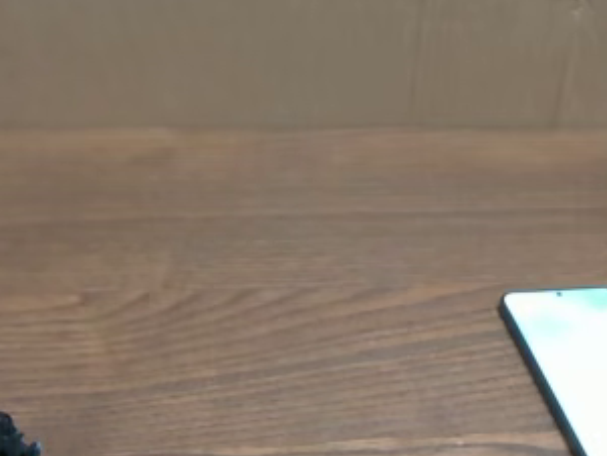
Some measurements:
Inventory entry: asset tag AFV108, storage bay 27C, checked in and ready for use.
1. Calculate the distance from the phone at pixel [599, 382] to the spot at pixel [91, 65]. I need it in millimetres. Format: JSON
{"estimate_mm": 485}
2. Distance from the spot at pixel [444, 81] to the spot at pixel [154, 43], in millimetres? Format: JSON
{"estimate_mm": 268}
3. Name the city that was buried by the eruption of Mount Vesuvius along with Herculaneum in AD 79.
Pompeii was buried by the eruption along with Herculaneum.
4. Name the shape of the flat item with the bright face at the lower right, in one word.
Rectangular
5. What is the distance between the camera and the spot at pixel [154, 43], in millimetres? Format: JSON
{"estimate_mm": 584}
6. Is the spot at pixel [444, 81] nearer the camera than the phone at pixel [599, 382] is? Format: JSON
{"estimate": false}
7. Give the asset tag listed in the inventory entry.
AFV108
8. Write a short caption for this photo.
A flat device with a bright screen lies at the edge of a brown wood-grain surface.
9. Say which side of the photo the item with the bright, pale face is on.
It is on the right side of the photo.
